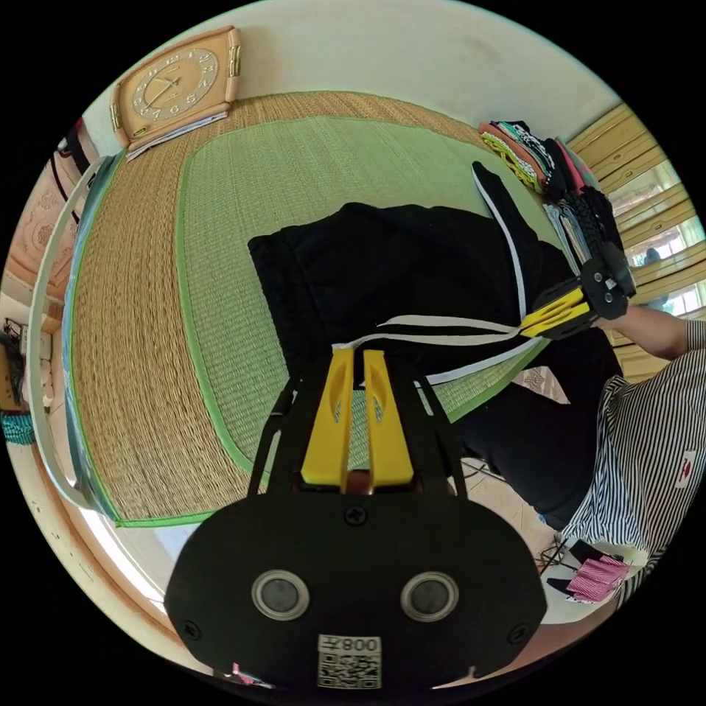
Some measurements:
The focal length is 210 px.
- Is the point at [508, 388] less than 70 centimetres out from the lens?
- Yes.
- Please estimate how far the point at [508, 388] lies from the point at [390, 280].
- Around 31.5 centimetres.
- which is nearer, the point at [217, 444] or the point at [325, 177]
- The point at [217, 444].
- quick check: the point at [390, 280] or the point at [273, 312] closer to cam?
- The point at [273, 312].
